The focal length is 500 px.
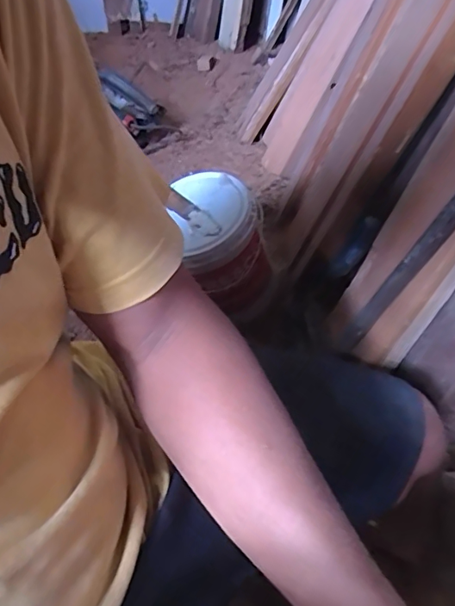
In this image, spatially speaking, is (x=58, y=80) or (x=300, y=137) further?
(x=300, y=137)

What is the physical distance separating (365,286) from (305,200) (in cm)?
30.8

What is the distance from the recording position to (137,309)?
30.7cm

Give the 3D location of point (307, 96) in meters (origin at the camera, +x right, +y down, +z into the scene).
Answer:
(0.185, -0.478, 1.128)

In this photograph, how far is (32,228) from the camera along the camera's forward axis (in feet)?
0.781

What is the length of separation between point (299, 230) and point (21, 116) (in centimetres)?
72.2

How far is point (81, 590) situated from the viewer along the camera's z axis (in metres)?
0.292

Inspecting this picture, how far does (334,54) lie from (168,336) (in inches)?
36.79

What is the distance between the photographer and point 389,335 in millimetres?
624

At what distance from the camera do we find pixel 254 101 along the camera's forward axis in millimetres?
1302

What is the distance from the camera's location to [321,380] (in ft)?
1.661

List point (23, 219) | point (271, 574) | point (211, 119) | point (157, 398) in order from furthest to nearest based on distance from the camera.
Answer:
1. point (211, 119)
2. point (157, 398)
3. point (271, 574)
4. point (23, 219)

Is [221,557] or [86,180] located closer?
[86,180]

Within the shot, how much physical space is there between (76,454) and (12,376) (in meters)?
0.071

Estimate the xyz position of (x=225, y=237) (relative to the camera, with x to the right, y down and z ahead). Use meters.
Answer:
(-0.003, -0.095, 0.712)

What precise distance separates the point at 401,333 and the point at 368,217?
0.189m

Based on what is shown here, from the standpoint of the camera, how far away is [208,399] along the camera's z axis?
313mm

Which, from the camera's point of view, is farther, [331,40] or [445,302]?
[331,40]

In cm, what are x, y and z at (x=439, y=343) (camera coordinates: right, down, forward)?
(27.7, 5.2, 64.9)

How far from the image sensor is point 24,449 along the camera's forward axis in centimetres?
26.0

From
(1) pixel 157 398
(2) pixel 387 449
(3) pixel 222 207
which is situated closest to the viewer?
(1) pixel 157 398

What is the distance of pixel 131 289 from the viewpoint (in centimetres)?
29.5

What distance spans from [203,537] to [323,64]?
1.016m
